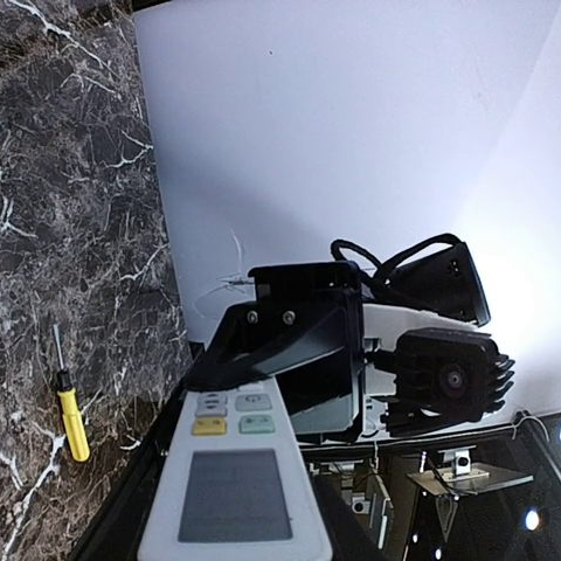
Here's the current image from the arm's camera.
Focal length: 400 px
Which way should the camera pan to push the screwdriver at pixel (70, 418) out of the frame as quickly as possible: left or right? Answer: Right.
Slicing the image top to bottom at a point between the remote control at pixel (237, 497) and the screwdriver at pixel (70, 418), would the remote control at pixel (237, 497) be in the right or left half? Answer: Right.
